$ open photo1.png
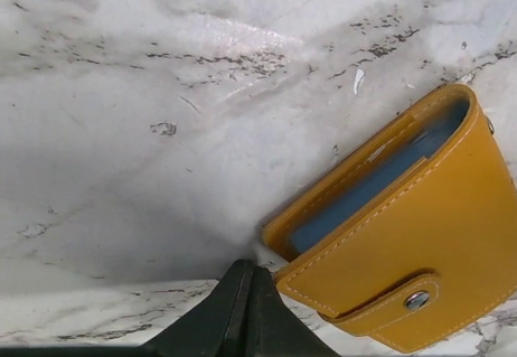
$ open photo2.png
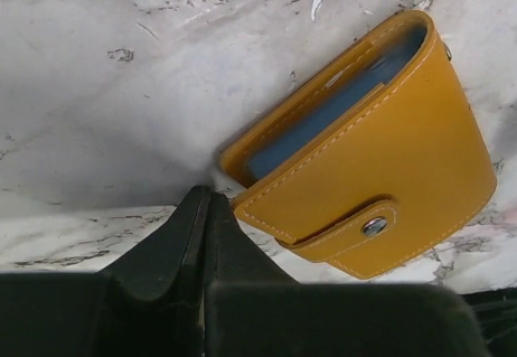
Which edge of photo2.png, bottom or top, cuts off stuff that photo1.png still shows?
top
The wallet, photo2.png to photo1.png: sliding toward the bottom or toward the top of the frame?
toward the bottom
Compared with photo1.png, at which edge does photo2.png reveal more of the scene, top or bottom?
bottom
